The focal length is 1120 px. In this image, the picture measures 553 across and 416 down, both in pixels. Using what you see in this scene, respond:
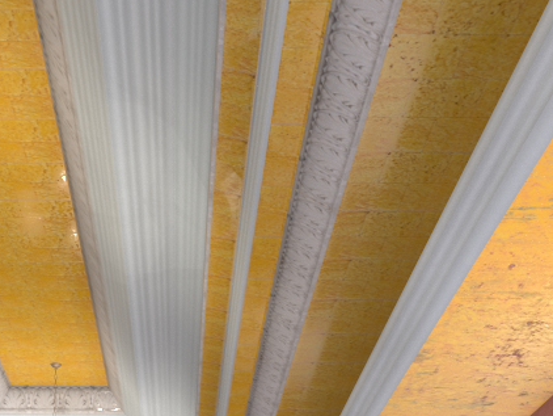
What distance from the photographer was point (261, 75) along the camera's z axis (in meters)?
4.24

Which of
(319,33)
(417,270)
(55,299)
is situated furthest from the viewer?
(55,299)

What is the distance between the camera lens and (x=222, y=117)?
4589mm

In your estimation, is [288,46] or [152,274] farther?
[152,274]

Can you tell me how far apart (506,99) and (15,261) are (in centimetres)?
518

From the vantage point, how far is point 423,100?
3.94 metres

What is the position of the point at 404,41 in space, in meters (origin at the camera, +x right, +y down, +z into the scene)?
(0.36, -0.45, 3.65)

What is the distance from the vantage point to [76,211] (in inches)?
276

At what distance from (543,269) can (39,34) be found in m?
2.79

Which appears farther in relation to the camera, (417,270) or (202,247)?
(202,247)

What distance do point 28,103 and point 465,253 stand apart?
121 inches

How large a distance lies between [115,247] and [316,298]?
5.31 ft

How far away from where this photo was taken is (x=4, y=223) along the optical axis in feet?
23.7

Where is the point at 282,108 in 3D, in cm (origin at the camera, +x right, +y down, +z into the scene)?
(1, -32, 414)

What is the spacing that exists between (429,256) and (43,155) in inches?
125

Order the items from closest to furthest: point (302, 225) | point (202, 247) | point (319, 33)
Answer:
point (319, 33) → point (302, 225) → point (202, 247)

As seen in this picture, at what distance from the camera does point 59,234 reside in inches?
290

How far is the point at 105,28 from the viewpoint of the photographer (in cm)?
467

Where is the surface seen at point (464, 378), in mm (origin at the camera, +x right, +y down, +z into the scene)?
(775, 678, 4705)

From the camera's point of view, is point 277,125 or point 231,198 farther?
point 231,198

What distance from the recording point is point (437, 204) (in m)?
4.58

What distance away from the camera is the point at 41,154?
6.48 m

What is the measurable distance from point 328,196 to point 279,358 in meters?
1.87
